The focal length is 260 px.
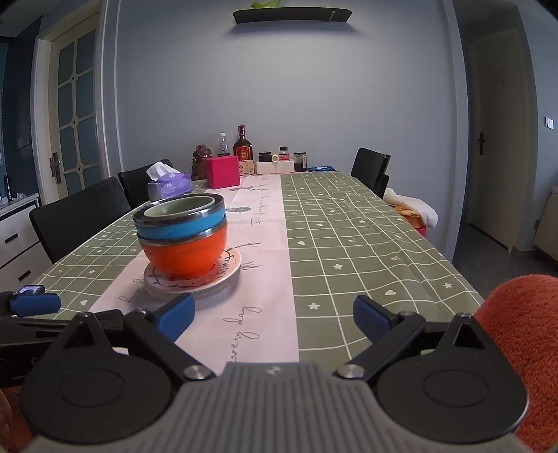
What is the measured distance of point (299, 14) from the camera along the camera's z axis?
38.73 inches

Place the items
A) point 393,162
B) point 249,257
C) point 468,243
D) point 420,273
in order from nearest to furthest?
point 420,273, point 249,257, point 393,162, point 468,243

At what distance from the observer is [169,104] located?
1241 mm

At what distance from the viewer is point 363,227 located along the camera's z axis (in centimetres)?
55.0

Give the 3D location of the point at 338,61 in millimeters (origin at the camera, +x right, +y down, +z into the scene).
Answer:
(339, -935, 1152)

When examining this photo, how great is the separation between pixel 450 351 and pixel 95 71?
192.0 centimetres

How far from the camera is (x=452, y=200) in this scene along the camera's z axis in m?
1.412

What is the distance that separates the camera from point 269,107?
1256 mm

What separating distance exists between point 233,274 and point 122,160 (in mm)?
1436

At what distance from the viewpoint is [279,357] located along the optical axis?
0.235m

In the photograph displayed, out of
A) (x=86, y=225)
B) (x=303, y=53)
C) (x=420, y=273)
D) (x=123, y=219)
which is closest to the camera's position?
(x=420, y=273)

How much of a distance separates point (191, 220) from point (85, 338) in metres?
0.236

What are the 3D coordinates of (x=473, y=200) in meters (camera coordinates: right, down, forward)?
(2.302, -0.406, 2.375)

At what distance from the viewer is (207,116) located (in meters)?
1.272

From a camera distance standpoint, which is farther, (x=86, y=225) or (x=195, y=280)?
(x=86, y=225)

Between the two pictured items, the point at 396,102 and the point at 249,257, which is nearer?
the point at 249,257

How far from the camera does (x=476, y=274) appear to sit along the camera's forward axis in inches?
60.01

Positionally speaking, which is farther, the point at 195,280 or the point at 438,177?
the point at 438,177

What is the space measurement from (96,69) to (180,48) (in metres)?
0.600

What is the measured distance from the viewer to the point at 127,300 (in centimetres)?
32.9

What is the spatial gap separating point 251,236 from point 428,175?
1.333 metres

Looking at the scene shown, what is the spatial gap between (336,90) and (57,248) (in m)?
1.390

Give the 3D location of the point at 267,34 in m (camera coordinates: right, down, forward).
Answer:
(-0.044, -1.078, 1.097)
